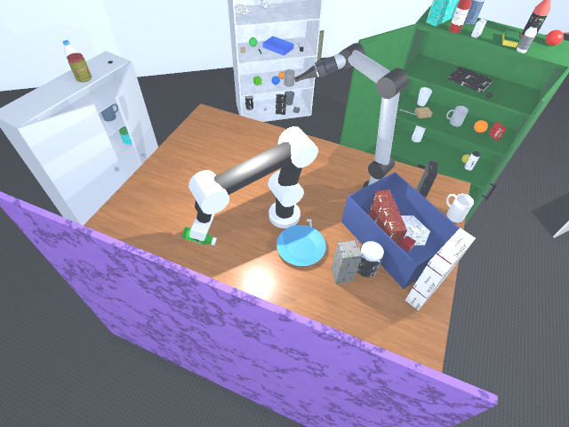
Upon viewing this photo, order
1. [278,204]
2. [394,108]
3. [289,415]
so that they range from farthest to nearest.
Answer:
[289,415]
[278,204]
[394,108]

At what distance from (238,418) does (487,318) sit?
59.51 inches

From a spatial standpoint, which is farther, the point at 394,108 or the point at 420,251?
the point at 420,251

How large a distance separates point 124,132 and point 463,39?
6.783 feet

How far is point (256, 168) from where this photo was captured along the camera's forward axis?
1280mm

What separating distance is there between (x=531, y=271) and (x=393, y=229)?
1563 millimetres

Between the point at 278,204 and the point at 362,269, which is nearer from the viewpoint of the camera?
the point at 362,269

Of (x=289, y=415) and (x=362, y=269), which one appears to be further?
(x=289, y=415)

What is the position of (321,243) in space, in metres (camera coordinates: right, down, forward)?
(0.151, 0.122, 1.535)

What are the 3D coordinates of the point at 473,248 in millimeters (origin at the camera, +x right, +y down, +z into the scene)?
(1261, 234, 2500)

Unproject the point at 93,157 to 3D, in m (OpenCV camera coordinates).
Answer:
(-1.091, -0.318, 2.143)

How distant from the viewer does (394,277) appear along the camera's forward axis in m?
1.45

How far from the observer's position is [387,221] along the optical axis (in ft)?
4.74

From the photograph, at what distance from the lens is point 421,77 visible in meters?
2.20

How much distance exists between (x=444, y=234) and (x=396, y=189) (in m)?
0.28

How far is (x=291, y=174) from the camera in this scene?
139.7cm

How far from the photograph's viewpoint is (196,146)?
1904 millimetres

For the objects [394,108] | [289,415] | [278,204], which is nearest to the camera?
[394,108]

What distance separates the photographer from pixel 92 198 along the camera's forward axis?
91.57 inches

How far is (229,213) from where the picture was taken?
1638mm

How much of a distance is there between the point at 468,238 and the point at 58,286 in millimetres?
2235

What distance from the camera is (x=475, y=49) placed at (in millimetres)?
2183

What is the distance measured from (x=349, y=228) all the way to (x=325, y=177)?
32.2cm
